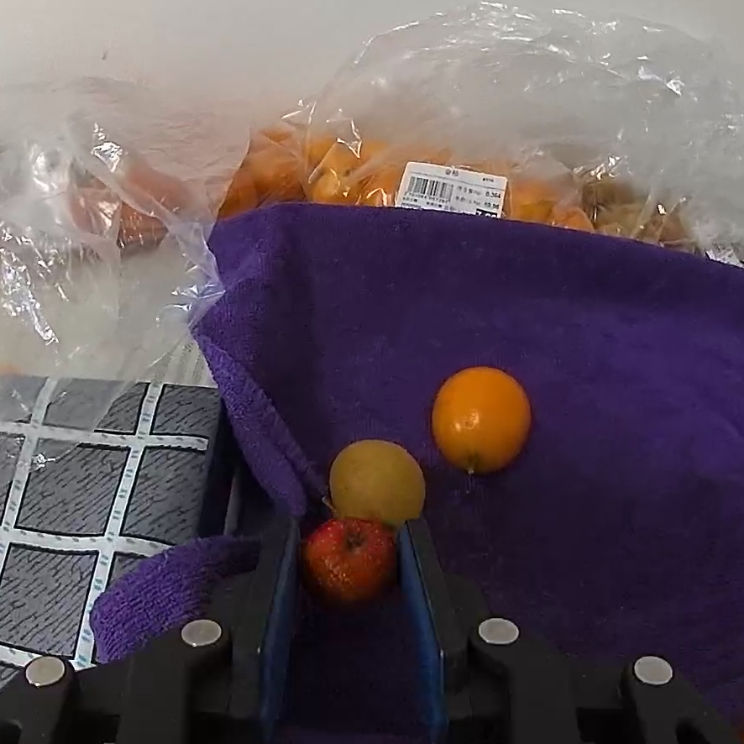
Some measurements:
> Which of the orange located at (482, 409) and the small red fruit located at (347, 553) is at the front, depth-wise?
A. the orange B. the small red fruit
B
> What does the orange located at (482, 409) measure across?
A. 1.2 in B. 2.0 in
A
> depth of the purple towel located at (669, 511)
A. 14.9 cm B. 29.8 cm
A
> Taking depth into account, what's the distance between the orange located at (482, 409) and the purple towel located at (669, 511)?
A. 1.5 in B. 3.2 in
B
